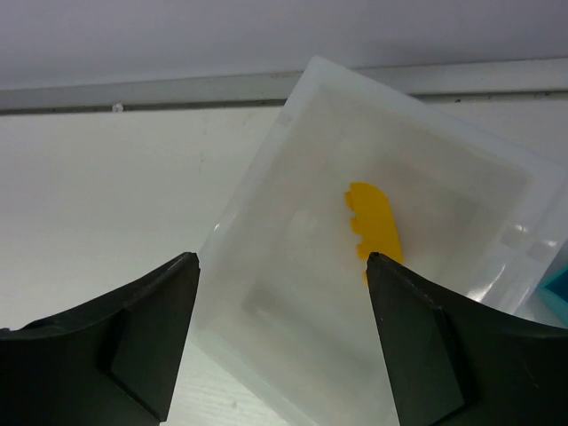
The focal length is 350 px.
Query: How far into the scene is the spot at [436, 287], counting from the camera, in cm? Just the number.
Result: 10.1
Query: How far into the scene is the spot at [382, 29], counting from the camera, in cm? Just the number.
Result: 20.8
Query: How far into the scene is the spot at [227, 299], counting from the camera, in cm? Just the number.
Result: 21.9
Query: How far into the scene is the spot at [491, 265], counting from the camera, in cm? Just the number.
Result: 13.4
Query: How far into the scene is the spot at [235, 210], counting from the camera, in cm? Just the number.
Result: 17.1
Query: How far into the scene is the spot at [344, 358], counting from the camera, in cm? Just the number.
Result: 22.2
